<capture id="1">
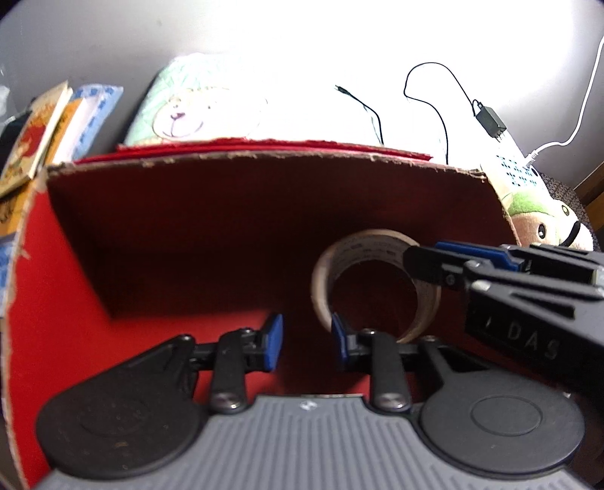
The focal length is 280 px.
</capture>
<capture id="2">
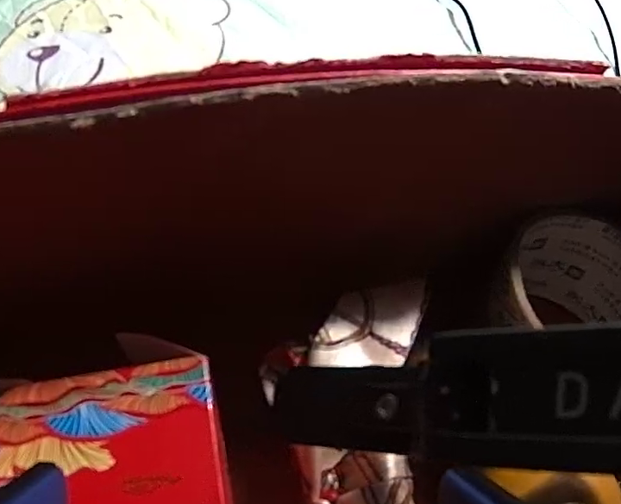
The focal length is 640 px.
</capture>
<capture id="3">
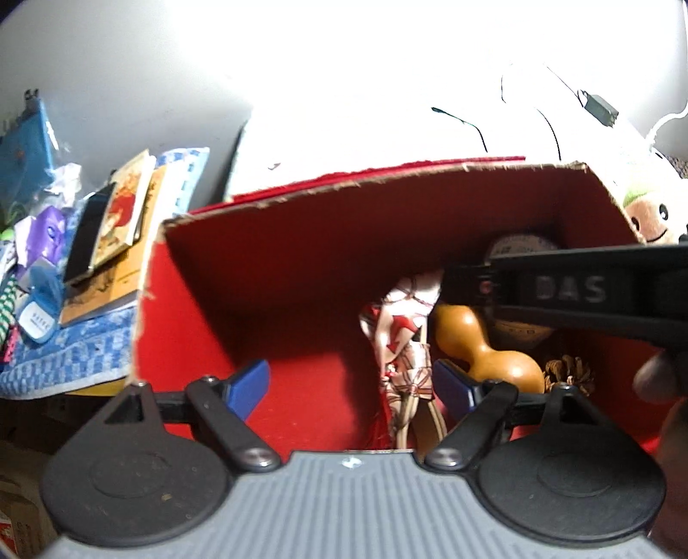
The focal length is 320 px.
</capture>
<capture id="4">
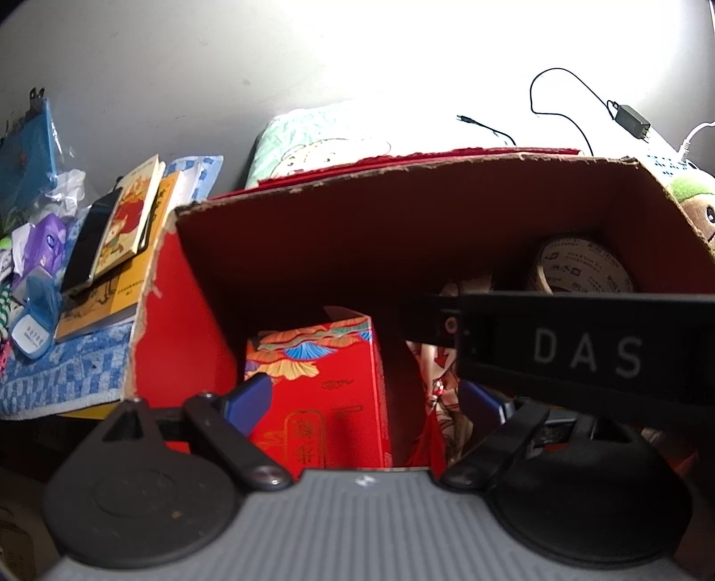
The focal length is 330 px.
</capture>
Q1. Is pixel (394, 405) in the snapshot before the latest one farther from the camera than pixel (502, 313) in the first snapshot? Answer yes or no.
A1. yes

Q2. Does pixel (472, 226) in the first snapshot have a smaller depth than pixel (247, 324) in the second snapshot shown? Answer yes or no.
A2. yes

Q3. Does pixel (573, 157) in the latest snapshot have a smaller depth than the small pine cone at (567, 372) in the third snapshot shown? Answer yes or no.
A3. yes

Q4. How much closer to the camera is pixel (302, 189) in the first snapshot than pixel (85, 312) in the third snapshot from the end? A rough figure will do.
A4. 2 inches

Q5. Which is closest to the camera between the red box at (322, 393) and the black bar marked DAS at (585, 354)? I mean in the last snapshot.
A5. the black bar marked DAS

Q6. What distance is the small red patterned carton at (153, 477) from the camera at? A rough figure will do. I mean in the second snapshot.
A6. 7 inches

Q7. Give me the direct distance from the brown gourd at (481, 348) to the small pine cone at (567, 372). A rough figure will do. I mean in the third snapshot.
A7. 3 inches

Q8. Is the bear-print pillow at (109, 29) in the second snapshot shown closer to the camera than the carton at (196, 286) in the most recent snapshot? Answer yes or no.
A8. no

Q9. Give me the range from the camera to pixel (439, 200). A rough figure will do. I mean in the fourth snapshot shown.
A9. 7 inches

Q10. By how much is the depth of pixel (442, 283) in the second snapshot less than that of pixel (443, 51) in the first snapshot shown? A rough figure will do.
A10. 7 inches

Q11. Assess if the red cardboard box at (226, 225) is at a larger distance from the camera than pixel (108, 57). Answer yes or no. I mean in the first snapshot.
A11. no

